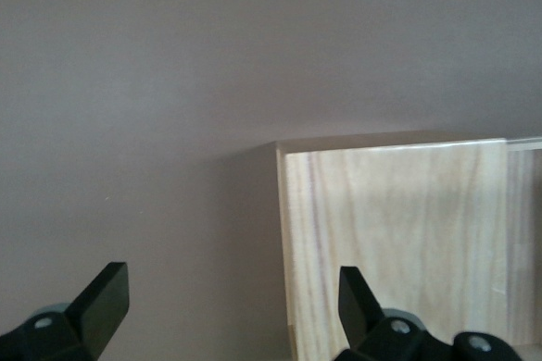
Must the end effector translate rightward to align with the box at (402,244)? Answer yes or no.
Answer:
yes
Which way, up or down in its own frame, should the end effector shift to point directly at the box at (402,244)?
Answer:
down
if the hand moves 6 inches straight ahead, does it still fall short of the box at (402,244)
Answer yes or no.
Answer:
yes
